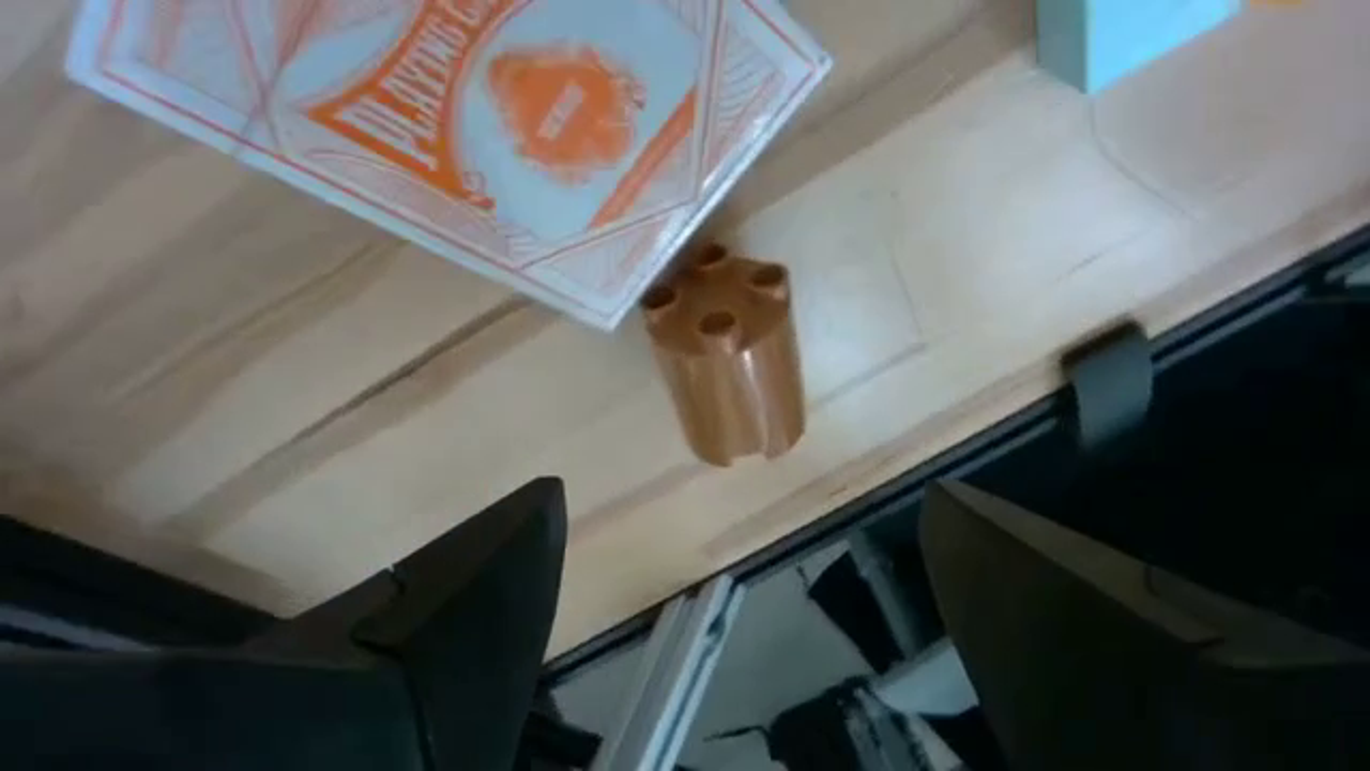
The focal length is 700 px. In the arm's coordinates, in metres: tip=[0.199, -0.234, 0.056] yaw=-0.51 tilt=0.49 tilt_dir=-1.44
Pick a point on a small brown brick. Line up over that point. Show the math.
Small brown brick: pixel (722, 386)
Going straight down, the gripper lands at: (668, 336)
Error right in the picture ~ 0.009 m
Error up in the picture ~ -0.010 m
Picture right, in the arm's axes = (cos(yaw), sin(yaw)) = (cos(-0.51), sin(-0.51)) = (0.873, -0.488)
Picture up, in the arm's axes = (-sin(yaw), cos(yaw)) = (0.488, 0.873)
Move = error right * picture right + error up * picture up = 0.009 * (0.873, -0.488) + (-0.010) * (0.488, 0.873) = (0.003, -0.013) m
Target = tip + move = (0.199, -0.234) + (0.003, -0.013) = (0.202, -0.247) m
Length of the move = sqrt(0.003**2 + (-0.013)**2) = 0.013 m
Already lined up (within 0.02 m)? 0.013 < 0.02, so yes
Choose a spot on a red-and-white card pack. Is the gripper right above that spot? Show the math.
Red-and-white card pack: pixel (452, 131)
Going straight down, the gripper lands at: (668, 336)
Error right in the picture ~ -0.033 m
Error up in the picture ~ 0.045 m
Picture right, in the arm's axes = (cos(yaw), sin(yaw)) = (cos(-0.51), sin(-0.51)) = (0.873, -0.488)
Picture up, in the arm's axes = (-sin(yaw), cos(yaw)) = (0.488, 0.873)
Move = error right * picture right + error up * picture up = -0.033 * (0.873, -0.488) + 0.045 * (0.488, 0.873) = (-0.007, 0.055) m
Target = tip + move = (0.199, -0.234) + (-0.007, 0.055) = (0.192, -0.179) m
Length of the move = sqrt((-0.007)**2 + 0.055**2) = 0.055 m
Lined up (within 0.02 m)? 0.055 >= 0.02, so no
